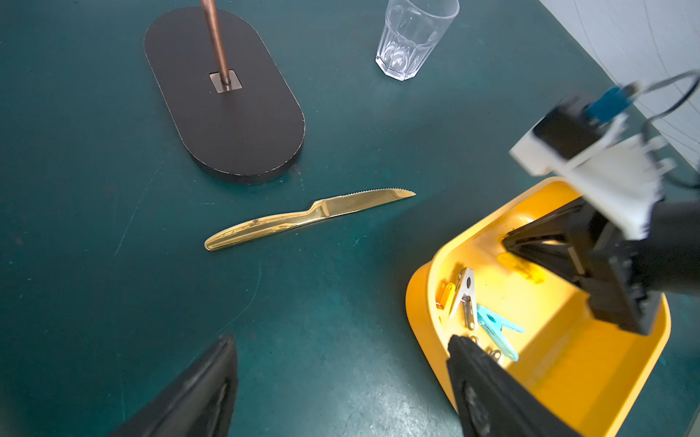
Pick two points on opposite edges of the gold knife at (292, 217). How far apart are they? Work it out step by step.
Physical size ≈ 19.6 cm
Opposite edges: (204, 242), (399, 188)
Apparent size = √((399 - 204)² + (242 - 188)²) = 202 px
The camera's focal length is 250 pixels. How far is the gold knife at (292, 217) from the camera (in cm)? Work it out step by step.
Depth = focal length · physical size / apparent size = 250 · 19.6 / 202 = 24.3 cm
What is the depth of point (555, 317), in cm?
26.3
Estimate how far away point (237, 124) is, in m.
0.237
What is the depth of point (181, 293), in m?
0.192
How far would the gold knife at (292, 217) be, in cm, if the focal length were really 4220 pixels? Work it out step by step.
Depth = focal length · physical size / apparent size = 4220 · 19.6 / 202 = 409.5 cm
